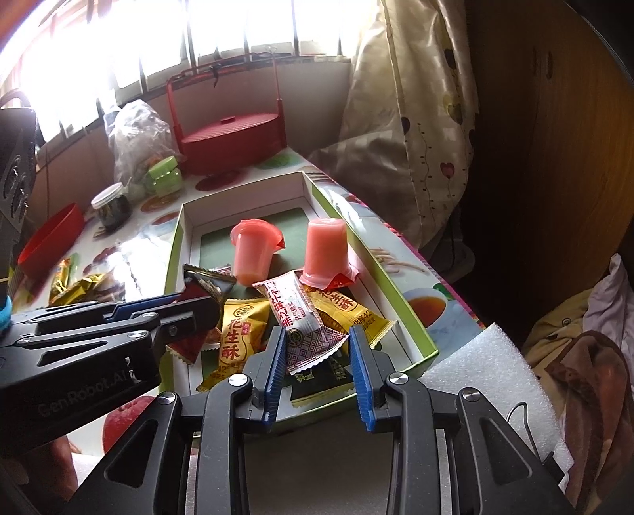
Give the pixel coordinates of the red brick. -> red brick not visible
At which pixel can you see the white-and-red wafer packet, and how far away, in cm? -> x=301, y=317, 12 cm
